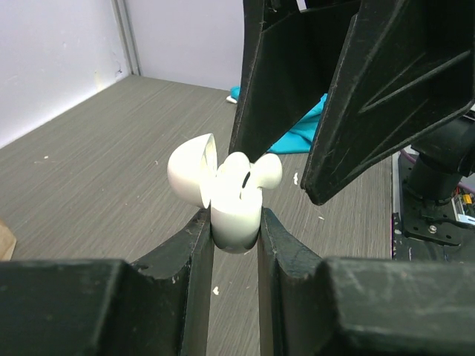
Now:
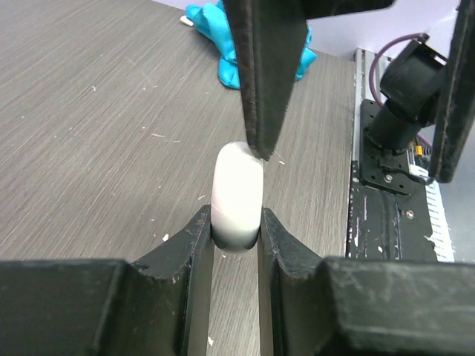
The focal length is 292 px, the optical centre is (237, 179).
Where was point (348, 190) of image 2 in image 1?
[390, 242]
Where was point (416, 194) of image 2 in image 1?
[467, 244]
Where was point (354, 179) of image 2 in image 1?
[396, 231]
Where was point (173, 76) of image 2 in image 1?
[221, 147]
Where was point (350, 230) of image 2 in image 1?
hidden
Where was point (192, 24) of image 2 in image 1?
[236, 101]
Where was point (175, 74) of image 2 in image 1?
[222, 145]
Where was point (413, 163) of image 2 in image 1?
[462, 213]
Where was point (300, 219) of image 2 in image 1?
hidden
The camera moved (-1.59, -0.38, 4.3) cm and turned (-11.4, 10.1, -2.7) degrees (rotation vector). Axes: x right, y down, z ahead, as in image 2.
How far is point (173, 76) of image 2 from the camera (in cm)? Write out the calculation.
In image 1: (221, 147)
Lens distortion: small
With the camera's turn undone = (221, 147) rotated by (11.4, -10.1, 2.7) degrees = (169, 82)
Shift in y = 82 - 76 = 6 px, too small to triangulate
Depth by eye ≈ 47.8 cm
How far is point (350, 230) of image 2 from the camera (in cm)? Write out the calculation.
In image 1: hidden, so can't triangulate
Depth by eye ≈ 34.6 cm
